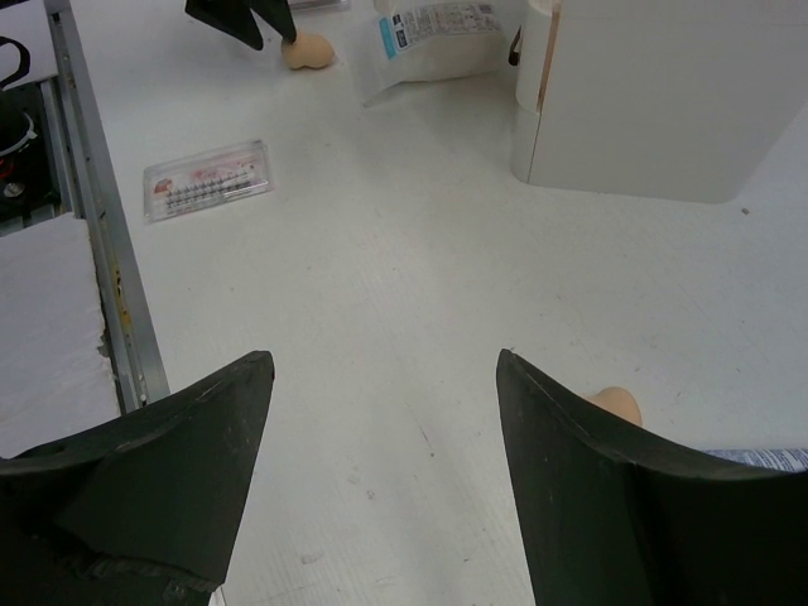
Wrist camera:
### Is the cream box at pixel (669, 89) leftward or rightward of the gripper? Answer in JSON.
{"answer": "right"}

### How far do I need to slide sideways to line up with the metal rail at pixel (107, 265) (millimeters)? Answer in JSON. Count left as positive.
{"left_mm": 261}

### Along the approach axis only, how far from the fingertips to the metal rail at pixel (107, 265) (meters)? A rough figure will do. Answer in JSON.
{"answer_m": 0.23}

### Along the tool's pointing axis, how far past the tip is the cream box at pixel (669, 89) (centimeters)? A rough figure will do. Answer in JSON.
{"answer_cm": 25}

